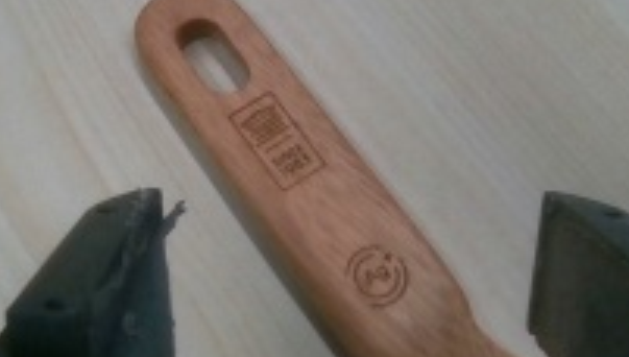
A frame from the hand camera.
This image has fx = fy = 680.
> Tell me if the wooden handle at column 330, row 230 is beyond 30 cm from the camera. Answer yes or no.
No
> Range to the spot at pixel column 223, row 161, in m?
0.142 m
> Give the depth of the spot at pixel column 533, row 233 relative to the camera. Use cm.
14.8 cm
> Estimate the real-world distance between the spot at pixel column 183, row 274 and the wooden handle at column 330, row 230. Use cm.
3.2 cm
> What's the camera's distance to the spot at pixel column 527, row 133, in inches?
6.1 in
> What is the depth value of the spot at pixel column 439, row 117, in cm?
15.5 cm
